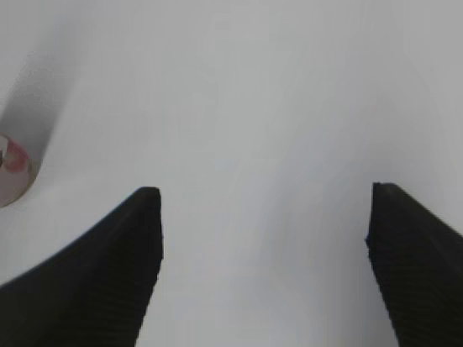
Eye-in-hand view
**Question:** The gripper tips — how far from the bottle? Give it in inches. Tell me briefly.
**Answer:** Measured from the fingertips, the bottle is 12.9 inches away.

